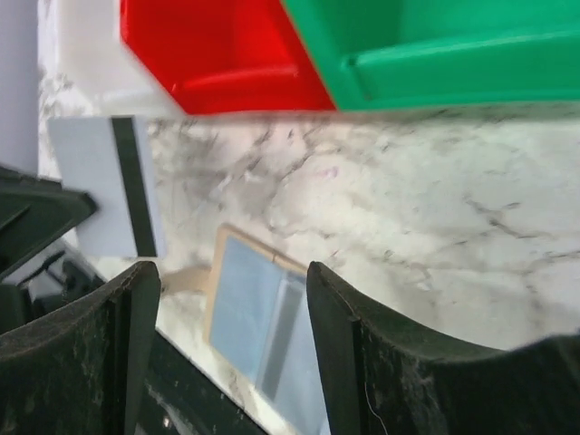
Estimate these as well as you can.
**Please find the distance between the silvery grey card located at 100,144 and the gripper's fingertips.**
10.8cm

